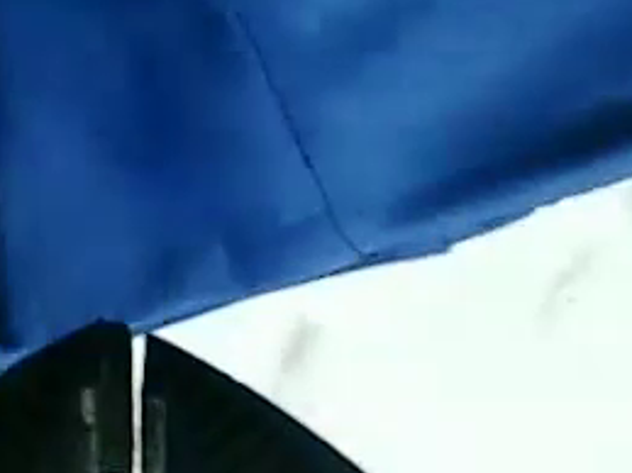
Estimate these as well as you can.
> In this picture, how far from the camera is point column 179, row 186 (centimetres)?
16.4cm
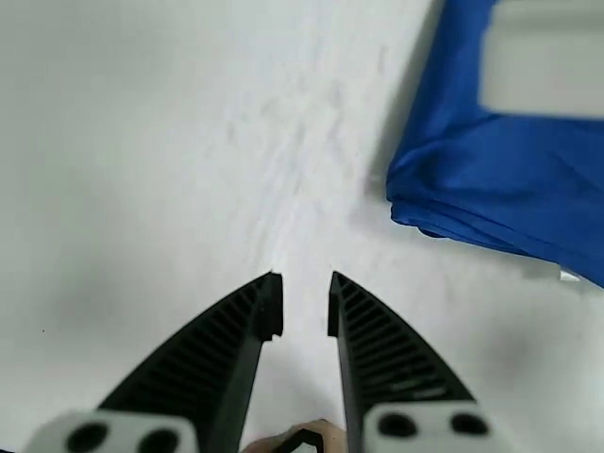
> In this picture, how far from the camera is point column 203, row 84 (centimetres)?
24.8cm
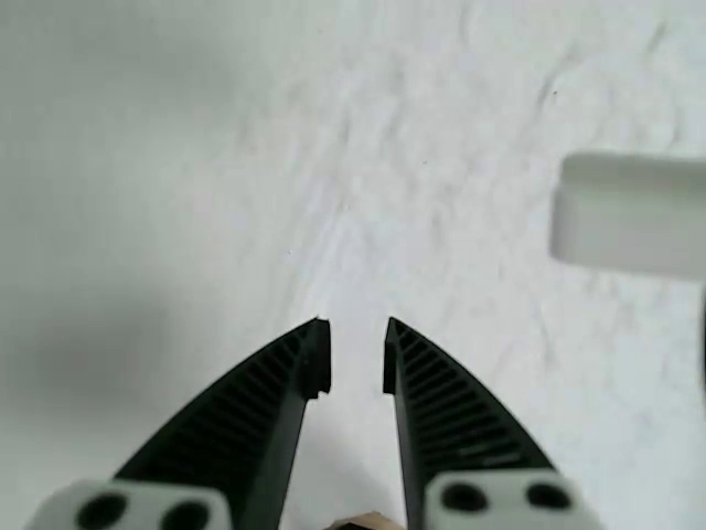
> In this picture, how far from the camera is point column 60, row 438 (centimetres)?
24.1cm
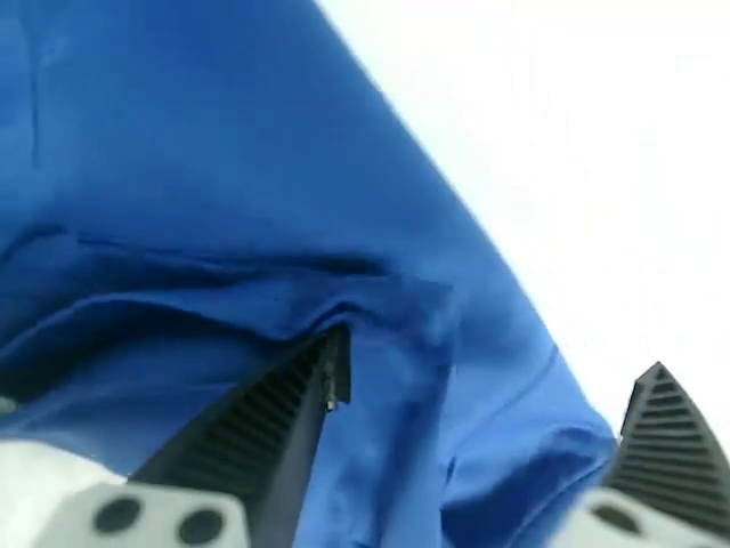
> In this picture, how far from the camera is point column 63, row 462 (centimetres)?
14.7cm
